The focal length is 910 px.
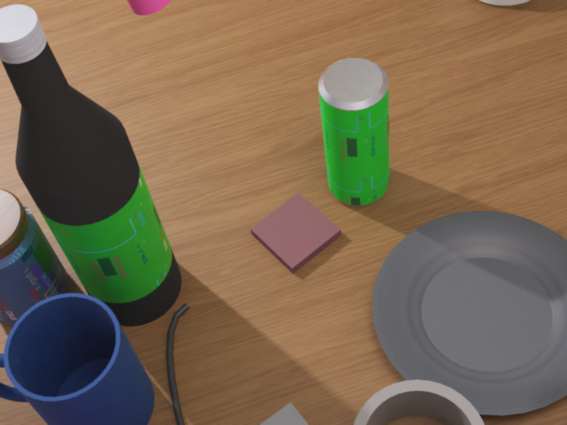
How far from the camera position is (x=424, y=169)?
0.795 meters

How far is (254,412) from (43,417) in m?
0.155

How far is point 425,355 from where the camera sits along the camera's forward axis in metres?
0.686

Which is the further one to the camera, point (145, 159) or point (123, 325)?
point (145, 159)

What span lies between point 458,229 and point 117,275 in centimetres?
27.8

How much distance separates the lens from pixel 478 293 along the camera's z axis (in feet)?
2.352

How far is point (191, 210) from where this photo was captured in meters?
0.796

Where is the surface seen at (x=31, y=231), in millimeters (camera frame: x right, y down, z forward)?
(-190, 15, 684)

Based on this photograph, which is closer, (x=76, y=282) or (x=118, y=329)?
(x=118, y=329)

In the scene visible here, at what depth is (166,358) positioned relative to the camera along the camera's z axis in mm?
712

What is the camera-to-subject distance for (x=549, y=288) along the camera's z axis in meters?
0.711

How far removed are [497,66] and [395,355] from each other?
320mm

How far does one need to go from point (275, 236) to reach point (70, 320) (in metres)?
0.188

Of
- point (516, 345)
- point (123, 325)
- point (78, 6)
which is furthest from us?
point (78, 6)

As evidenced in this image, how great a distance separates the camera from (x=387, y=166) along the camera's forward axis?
2.478ft

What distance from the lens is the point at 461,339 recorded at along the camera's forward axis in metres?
0.696

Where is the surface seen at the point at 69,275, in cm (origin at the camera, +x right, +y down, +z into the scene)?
(-18.2, 5.3, 77.1)
